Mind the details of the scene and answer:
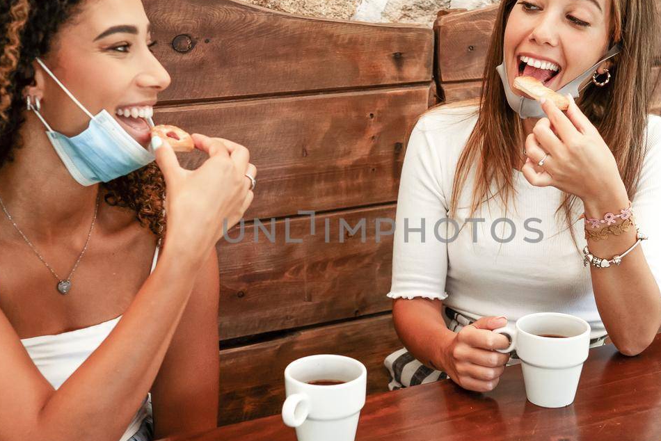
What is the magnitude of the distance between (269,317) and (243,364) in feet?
0.40

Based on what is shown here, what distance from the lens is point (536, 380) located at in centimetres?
129

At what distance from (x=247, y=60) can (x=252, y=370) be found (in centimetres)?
72

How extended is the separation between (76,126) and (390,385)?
33.5 inches

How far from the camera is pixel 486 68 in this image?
187 centimetres

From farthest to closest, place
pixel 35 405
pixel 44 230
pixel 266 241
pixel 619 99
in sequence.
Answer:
pixel 266 241
pixel 619 99
pixel 44 230
pixel 35 405

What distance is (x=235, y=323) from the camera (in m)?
2.13

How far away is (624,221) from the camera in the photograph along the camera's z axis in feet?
4.93

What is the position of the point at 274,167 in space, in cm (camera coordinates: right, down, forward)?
(-13, -12, 209)

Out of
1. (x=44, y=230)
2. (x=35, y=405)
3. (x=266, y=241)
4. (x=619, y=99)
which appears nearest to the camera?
(x=35, y=405)

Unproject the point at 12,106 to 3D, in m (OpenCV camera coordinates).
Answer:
(-0.46, -0.17, 1.37)

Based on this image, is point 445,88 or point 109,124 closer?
point 109,124

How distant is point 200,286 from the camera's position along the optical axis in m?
1.60

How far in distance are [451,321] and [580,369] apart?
59 cm

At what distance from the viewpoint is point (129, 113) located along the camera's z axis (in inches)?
55.4

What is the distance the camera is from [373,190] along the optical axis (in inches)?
87.6

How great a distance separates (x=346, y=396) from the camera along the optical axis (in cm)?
114

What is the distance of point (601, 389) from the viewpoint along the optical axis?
53.8 inches

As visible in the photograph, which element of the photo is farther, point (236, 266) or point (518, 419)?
point (236, 266)

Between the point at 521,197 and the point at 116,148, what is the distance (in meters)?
0.80

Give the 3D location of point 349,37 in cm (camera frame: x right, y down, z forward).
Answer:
(4, -42, 209)

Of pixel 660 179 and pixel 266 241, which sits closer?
pixel 660 179

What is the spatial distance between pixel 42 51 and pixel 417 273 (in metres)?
0.80
